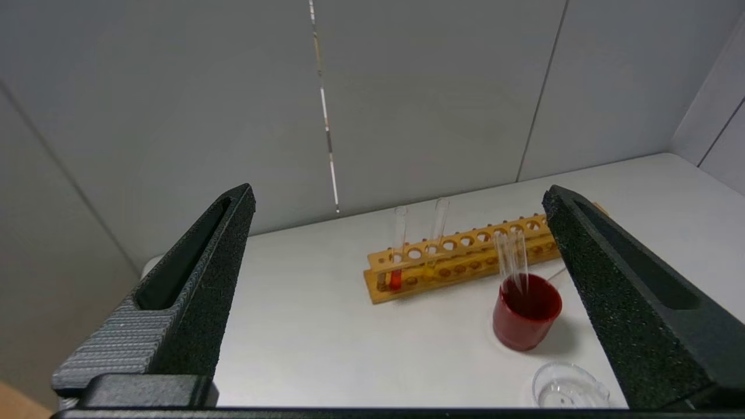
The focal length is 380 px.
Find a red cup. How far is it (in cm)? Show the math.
Location: (528, 327)
Endpoints: (502, 343), (543, 278)
Apparent size = sqrt((543 - 502)**2 + (343 - 278)**2) = 77 px
True size ~ 10.9 cm
Distance from the camera = focal length * true size / apparent size = 380 * 10.9 / 77 = 53.8 cm
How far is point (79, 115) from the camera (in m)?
0.518
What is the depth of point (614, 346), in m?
0.089
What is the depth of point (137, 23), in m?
0.469
